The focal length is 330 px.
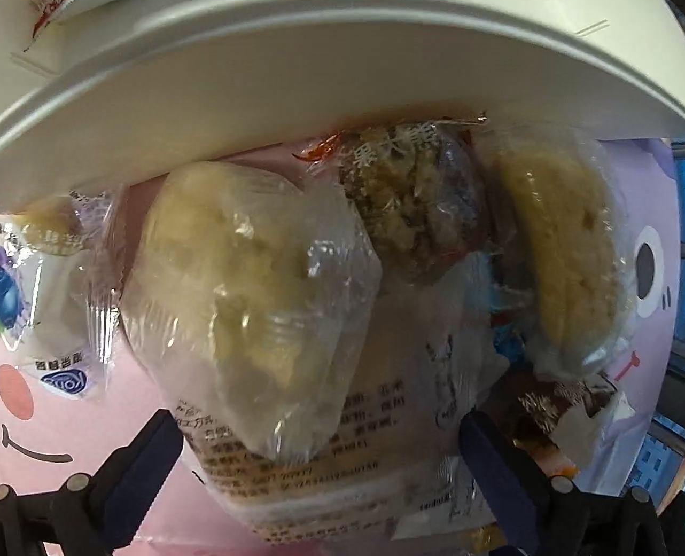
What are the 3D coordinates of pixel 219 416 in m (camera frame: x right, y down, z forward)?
(-0.034, 0.038, 0.082)

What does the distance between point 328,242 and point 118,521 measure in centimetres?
9.3

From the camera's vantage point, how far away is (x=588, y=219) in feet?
0.334

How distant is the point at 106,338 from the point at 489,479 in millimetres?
138

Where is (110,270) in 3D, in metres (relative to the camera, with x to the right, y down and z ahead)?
(-0.080, -0.005, 0.094)

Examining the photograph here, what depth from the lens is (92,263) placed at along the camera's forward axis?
84 millimetres

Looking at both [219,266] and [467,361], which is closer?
[219,266]

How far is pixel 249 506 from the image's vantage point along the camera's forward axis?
0.091m

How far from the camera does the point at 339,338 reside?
84mm

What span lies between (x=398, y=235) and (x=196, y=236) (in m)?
0.060

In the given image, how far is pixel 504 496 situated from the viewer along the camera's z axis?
0.220ft

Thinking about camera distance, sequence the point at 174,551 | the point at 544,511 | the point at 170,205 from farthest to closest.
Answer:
1. the point at 174,551
2. the point at 170,205
3. the point at 544,511

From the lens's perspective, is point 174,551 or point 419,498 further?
point 174,551

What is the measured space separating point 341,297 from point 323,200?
2.7cm

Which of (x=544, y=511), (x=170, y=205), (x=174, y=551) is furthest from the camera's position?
(x=174, y=551)

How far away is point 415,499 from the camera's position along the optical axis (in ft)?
0.342

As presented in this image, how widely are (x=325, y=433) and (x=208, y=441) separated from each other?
37 millimetres

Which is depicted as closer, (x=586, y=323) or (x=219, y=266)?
(x=219, y=266)

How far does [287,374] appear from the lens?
0.080m

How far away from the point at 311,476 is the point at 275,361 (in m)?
0.044

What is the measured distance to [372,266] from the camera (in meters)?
0.087

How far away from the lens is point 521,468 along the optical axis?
0.222 ft

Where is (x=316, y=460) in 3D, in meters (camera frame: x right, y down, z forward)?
(-0.007, 0.056, 0.090)
